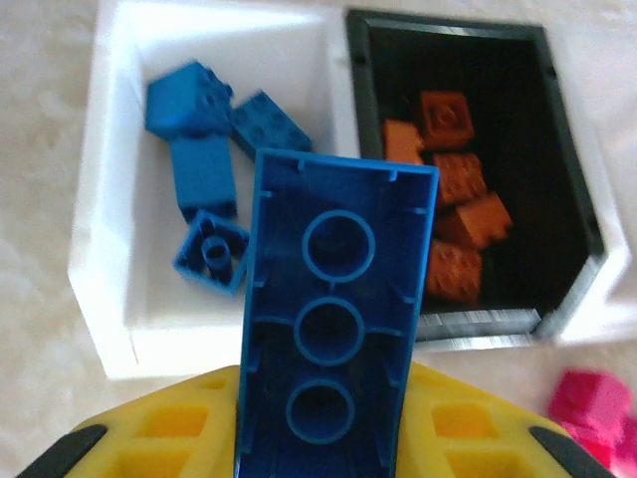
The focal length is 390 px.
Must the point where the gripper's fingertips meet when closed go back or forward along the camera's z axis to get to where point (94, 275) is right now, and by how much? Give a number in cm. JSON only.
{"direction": "forward", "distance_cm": 5.9}

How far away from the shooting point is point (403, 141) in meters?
0.241

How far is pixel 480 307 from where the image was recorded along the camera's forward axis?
0.699ft

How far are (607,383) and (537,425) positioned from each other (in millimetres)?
213

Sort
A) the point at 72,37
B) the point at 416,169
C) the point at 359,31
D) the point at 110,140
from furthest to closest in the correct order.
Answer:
the point at 72,37, the point at 359,31, the point at 110,140, the point at 416,169

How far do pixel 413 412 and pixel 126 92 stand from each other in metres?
0.194

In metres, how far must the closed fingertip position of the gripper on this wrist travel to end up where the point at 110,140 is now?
0.141

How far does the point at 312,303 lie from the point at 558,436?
45mm

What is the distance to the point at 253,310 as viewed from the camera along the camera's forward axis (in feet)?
0.248

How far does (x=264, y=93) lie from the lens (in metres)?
0.248

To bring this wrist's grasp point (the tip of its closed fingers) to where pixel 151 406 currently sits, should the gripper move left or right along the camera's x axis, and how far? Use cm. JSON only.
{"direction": "left", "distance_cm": 3.0}

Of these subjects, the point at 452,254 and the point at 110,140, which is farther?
the point at 452,254

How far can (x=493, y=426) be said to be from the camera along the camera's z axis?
6.5 centimetres

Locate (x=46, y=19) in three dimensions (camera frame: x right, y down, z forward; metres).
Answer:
(-0.181, -0.152, 0.264)

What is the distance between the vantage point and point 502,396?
0.797 feet

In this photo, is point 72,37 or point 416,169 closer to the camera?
point 416,169

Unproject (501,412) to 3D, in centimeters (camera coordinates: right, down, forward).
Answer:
(3.3, 3.0, 6.8)

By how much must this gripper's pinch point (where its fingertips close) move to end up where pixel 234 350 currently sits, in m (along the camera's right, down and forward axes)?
(-0.039, 0.018, 0.097)

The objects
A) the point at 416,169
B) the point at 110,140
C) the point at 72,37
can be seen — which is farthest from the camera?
the point at 72,37

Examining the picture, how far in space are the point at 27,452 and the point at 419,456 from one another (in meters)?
0.225

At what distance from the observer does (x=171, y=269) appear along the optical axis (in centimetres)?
23.0

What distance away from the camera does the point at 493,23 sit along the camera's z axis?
220 mm

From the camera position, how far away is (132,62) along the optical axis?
19.9cm

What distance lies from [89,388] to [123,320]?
6.1 cm

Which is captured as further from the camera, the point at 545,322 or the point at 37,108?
the point at 37,108

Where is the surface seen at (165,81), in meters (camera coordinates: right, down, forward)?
(-0.085, -0.093, 0.225)

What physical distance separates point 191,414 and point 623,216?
0.343 metres
